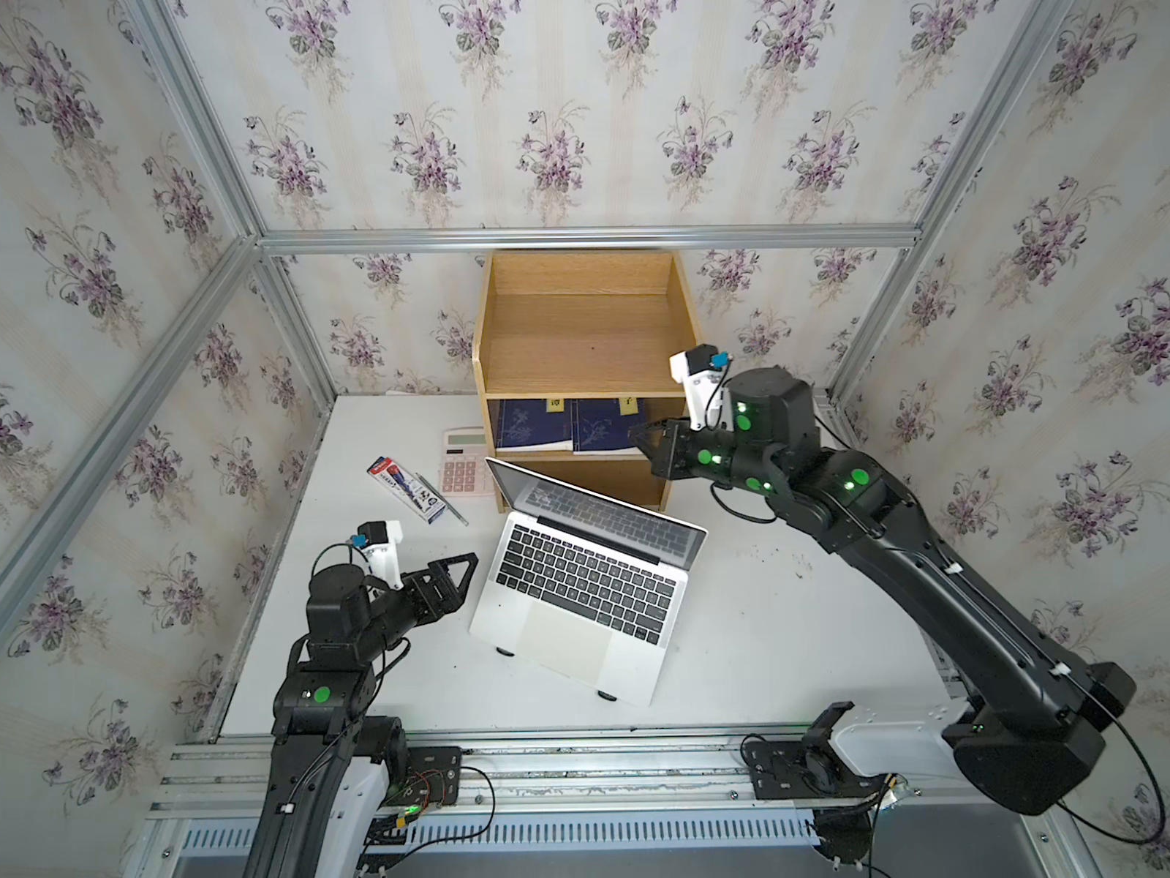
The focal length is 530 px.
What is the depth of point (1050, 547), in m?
0.763
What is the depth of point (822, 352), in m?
1.207
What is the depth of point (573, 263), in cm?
89.8
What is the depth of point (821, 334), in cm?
116.5
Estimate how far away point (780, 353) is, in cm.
119.9
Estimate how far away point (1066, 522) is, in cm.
73.8
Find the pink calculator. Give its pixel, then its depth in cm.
(467, 469), 106.9 cm
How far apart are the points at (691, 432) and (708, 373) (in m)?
0.066
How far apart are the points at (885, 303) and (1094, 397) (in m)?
0.434
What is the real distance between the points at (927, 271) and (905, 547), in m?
0.797
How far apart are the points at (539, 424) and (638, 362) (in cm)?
20.9
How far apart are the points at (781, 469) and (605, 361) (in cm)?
40.4
